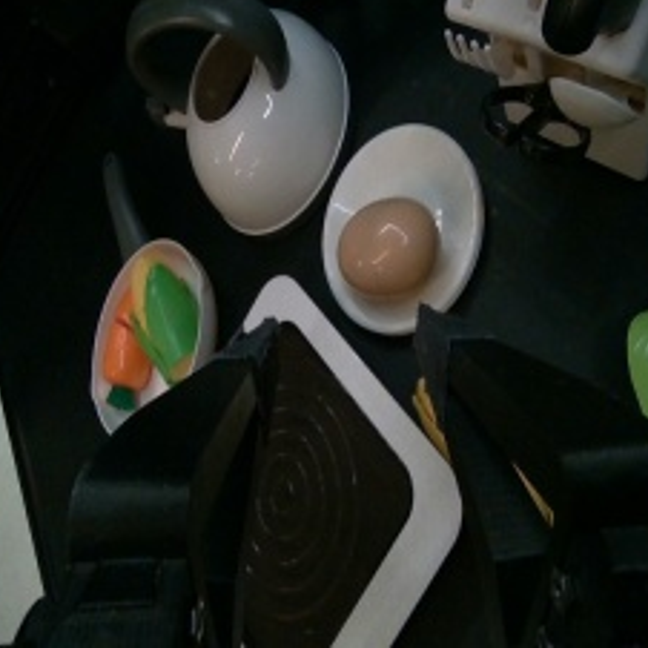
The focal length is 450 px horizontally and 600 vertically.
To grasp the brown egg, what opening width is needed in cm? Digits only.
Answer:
5.4
